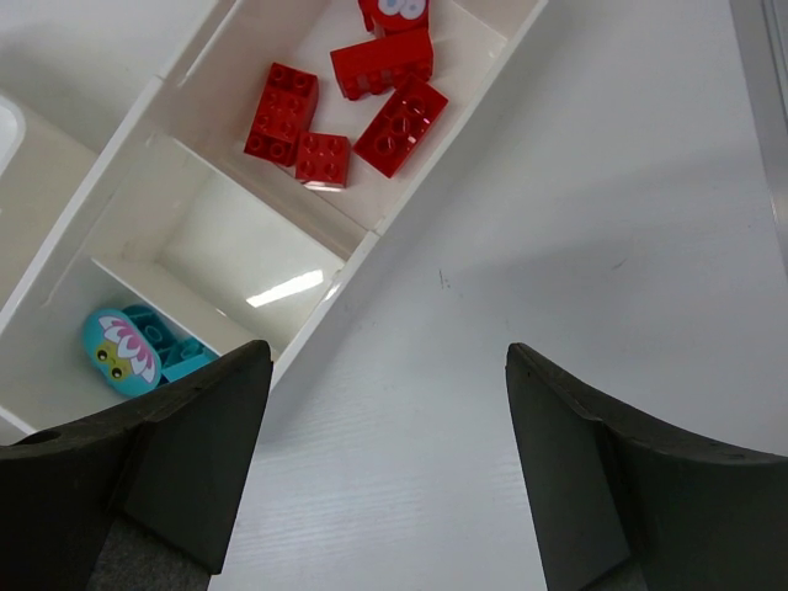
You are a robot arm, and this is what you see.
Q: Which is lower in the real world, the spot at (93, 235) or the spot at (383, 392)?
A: spot at (383, 392)
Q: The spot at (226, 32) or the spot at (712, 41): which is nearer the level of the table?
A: spot at (712, 41)
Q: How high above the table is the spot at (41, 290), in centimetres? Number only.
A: 8.2
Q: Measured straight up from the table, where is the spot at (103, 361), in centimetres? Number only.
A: 3.5
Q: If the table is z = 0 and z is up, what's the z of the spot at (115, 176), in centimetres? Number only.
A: 8.5
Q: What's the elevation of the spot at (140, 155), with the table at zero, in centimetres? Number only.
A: 7.8
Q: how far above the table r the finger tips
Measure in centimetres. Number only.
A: 19.1
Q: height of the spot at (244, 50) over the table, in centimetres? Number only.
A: 5.2
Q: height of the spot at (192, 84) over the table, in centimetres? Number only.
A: 7.5
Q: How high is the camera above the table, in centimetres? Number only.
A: 33.9
